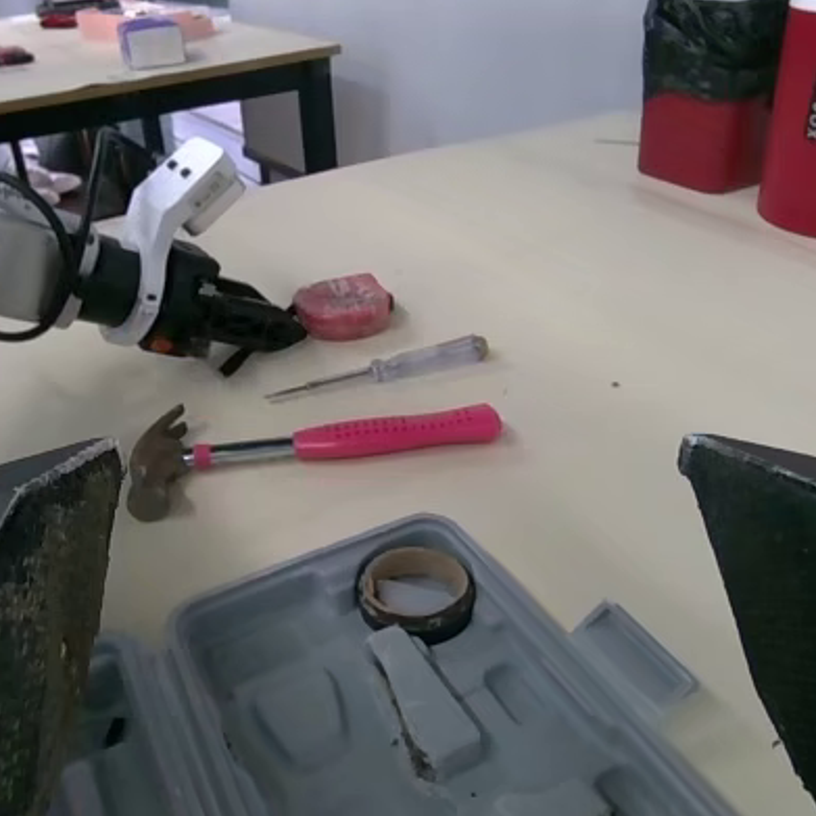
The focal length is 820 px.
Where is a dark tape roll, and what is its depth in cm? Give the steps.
Position in the image: (399, 562)
Endpoints: (360, 578), (473, 608)
Apparent span = sqrt((473 - 360)**2 + (608 - 578)**2) = 117 px
Physical span ~ 4.3 cm
Depth = focal length * physical span / apparent span = 820 * 4.3 / 117 = 30.1 cm
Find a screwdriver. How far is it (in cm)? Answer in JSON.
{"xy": [464, 351], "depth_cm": 45.9}
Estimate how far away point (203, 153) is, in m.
0.45
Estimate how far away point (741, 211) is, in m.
0.65
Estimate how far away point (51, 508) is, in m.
0.08
